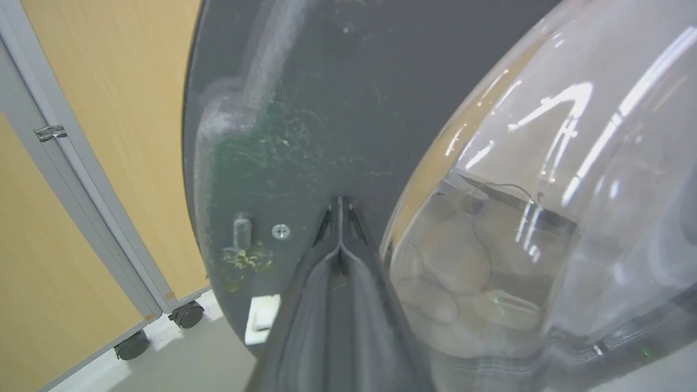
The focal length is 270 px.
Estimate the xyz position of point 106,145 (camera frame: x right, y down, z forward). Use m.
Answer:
(-0.373, -0.069, 0.404)

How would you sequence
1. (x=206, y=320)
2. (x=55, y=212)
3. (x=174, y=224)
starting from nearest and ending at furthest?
(x=55, y=212), (x=174, y=224), (x=206, y=320)

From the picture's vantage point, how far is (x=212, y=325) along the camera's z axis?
25.67 inches

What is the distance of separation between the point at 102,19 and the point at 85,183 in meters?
0.248

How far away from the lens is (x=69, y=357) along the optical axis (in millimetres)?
522

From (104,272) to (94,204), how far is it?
14.0 cm

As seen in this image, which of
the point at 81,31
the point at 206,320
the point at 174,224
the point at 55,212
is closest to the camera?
the point at 81,31

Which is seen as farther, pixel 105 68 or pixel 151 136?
pixel 151 136

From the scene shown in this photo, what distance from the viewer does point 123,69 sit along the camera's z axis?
0.379 meters

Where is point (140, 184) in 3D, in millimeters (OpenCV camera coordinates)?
(-354, -9, 454)

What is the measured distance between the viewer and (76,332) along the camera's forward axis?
495 mm

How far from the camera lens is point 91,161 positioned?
1.321ft

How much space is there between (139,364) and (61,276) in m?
0.276

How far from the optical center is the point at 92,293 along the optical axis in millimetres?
478

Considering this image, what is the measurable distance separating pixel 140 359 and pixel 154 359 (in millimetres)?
33

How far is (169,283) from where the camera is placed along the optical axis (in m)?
0.559

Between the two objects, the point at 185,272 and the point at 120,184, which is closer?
the point at 120,184

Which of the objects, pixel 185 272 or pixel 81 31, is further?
pixel 185 272

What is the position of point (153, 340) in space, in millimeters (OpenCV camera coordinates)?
(-453, 359, 613)

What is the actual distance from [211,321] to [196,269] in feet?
0.568

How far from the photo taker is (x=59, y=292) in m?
0.450

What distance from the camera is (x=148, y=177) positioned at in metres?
0.458
